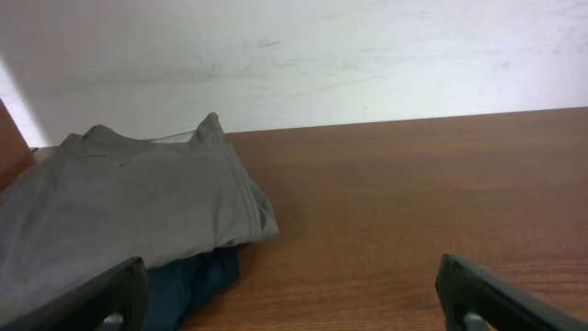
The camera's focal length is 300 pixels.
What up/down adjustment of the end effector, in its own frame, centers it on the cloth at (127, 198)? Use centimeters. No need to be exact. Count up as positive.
-8
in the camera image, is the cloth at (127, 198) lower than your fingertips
no
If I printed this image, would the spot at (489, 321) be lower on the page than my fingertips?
yes
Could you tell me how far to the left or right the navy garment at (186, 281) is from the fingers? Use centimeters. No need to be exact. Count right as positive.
-9
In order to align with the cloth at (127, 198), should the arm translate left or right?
left
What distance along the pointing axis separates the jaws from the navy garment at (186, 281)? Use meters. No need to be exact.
0.11
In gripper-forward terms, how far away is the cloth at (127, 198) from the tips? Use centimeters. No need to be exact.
17
